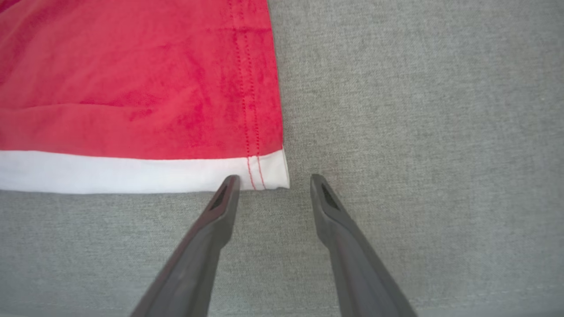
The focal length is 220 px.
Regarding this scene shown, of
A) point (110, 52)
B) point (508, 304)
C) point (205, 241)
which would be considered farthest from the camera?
point (110, 52)

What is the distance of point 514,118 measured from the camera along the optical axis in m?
0.096

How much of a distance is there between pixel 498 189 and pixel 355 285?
0.090 meters

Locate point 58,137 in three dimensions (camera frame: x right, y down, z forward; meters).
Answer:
(-0.114, -0.010, 0.106)

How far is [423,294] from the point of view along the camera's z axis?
102 millimetres

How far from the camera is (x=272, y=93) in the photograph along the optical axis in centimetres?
10.7

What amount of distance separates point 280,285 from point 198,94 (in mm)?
105

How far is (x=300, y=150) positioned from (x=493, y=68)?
10.2 centimetres

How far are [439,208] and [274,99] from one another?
3.67 inches

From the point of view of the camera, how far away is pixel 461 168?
9.8 cm

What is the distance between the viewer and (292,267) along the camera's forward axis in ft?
0.349

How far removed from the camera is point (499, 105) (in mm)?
98

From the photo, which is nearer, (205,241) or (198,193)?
(205,241)

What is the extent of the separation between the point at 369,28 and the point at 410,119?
5.1cm

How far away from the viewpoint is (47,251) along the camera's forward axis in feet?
0.399

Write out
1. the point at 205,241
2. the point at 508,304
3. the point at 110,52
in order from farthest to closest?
the point at 110,52 → the point at 508,304 → the point at 205,241

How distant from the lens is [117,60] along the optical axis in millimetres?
119

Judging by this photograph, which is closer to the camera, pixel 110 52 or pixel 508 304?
pixel 508 304

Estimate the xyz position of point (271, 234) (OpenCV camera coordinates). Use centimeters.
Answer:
(-0.5, 3.9, 10.7)

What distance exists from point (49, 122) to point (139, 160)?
0.175ft

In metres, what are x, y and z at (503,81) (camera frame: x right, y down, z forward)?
(0.108, -0.037, 0.099)

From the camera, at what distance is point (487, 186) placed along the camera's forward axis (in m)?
0.096
